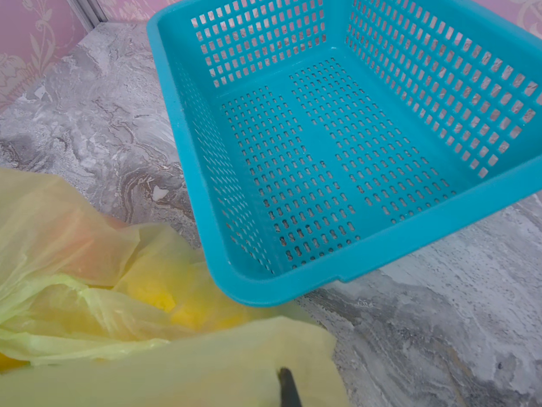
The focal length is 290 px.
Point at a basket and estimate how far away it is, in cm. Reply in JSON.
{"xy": [373, 113], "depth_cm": 33.8}
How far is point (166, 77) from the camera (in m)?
0.262
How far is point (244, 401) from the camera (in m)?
0.086
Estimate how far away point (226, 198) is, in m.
0.226
